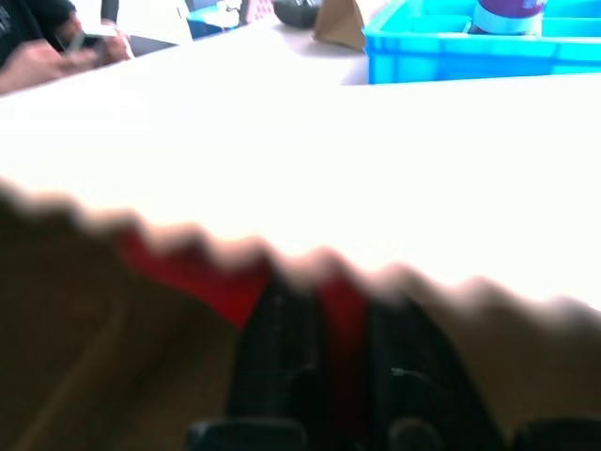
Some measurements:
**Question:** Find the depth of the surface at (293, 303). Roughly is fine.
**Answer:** 7 cm.

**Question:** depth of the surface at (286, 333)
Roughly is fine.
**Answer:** 7 cm.

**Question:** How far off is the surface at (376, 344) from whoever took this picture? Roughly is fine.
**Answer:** 7 cm.

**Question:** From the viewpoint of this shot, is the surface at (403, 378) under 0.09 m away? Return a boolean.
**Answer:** True

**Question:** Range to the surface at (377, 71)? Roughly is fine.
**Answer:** 34 cm.

